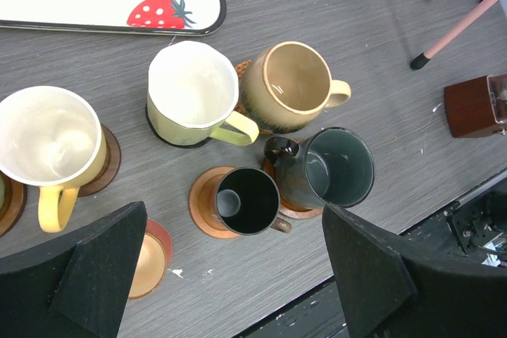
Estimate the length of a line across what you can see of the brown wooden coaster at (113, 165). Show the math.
True span ≈ 6.8 cm
Edge pixels: (94, 193), (114, 135)
Span in the image = √((114 − 94)² + (193 − 135)²) = 61 px
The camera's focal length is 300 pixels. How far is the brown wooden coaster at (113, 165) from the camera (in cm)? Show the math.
Distance from the camera = focal length × true span / span in the image = 300 × 6.8 / 61 = 33.4 cm
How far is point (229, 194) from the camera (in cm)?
37.0
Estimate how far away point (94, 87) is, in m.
0.356
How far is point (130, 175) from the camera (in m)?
0.354
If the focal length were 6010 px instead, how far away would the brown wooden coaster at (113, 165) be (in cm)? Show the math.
Distance from the camera = focal length × true span / span in the image = 6010 × 6.8 / 61 = 670.0 cm
